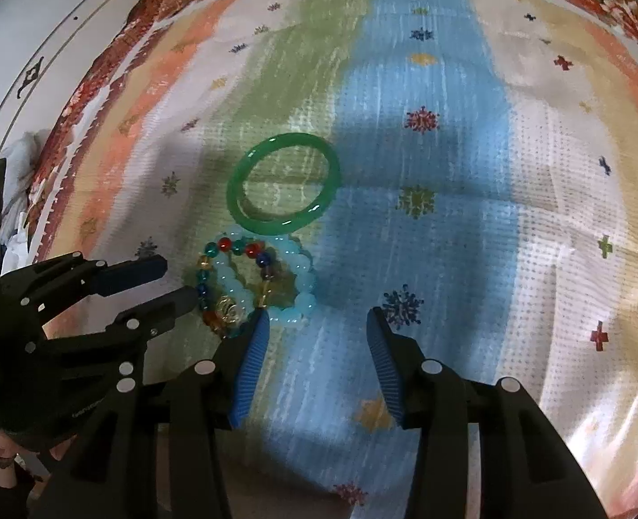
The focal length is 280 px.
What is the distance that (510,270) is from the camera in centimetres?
11.9

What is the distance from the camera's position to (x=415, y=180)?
0.472 ft

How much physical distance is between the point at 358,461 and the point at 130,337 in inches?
5.22

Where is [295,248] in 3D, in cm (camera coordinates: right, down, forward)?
(-1.3, -0.6, 15.6)

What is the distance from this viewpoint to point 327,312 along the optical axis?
0.475 ft

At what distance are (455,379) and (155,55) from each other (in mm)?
549

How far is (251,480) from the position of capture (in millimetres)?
130

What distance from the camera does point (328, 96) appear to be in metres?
0.17

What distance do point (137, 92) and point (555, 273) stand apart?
0.49 m

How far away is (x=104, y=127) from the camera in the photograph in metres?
0.29

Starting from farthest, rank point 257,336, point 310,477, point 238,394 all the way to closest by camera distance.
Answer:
point 310,477
point 257,336
point 238,394

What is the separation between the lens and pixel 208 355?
6.25 inches

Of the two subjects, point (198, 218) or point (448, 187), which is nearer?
point (448, 187)

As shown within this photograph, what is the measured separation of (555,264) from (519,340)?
48 mm

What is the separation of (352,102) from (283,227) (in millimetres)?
99

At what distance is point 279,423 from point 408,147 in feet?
0.58

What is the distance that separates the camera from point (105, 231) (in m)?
0.21

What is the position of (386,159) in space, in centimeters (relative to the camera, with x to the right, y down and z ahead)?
(4.0, -5.8, 15.1)

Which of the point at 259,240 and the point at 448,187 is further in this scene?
the point at 259,240

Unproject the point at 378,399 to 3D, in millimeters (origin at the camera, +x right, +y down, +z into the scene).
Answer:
(31, 72, 127)

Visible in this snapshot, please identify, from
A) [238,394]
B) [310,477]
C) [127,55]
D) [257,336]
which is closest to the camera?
[238,394]

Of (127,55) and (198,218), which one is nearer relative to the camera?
(198,218)

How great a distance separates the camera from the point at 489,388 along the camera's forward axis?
0.07 meters
